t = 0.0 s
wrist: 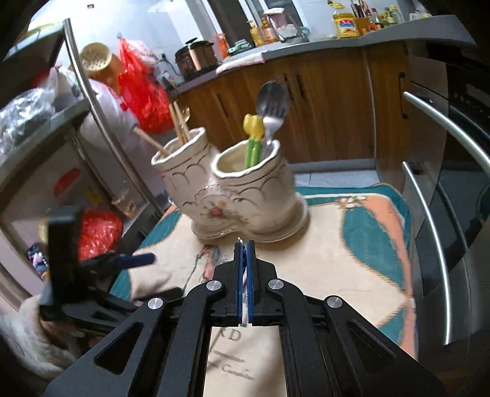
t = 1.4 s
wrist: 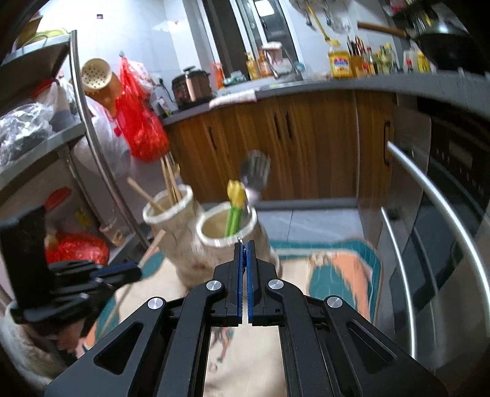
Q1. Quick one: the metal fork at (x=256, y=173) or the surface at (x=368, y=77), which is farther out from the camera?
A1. the surface at (x=368, y=77)

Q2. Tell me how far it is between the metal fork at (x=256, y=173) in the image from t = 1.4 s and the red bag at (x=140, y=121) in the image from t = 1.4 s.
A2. roughly 93.7 cm

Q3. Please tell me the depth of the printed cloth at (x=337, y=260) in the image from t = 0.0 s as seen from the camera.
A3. roughly 19.2 cm

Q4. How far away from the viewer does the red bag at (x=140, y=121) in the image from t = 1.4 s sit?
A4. roughly 84.8 cm

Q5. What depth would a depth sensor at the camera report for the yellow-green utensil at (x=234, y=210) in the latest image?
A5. roughly 26.2 cm

